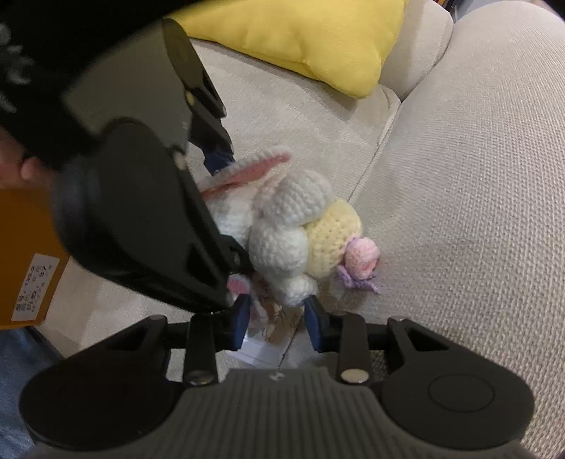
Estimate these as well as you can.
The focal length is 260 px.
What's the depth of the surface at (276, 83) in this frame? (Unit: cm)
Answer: 24 centimetres.
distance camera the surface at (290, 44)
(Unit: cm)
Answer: 20 centimetres.
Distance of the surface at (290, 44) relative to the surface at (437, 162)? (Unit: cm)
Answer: 18 centimetres.
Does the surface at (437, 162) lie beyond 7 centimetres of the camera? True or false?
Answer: True.
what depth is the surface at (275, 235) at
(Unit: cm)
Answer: 12 centimetres.
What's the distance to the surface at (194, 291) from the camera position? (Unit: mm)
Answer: 77 millimetres.
